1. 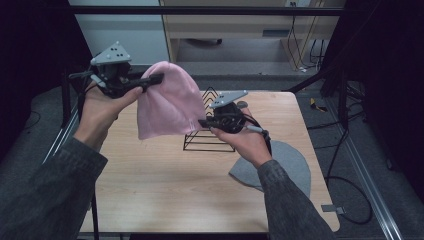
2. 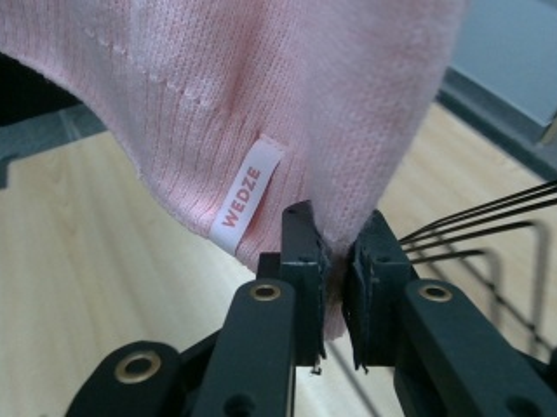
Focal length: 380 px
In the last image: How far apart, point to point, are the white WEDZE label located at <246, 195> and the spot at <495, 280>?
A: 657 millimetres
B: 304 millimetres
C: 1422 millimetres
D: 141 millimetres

B

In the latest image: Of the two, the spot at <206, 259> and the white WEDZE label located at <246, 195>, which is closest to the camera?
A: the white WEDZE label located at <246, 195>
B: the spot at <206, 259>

A

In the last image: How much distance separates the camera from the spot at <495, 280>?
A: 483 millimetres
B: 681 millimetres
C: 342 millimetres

C

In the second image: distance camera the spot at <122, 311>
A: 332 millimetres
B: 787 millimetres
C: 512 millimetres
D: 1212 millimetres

A

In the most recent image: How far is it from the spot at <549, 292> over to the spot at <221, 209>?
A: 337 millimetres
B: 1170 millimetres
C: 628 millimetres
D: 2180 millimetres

A

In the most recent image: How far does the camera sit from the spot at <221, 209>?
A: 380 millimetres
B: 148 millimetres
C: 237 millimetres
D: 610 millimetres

B

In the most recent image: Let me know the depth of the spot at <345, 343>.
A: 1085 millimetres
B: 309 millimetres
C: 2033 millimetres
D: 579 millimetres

B

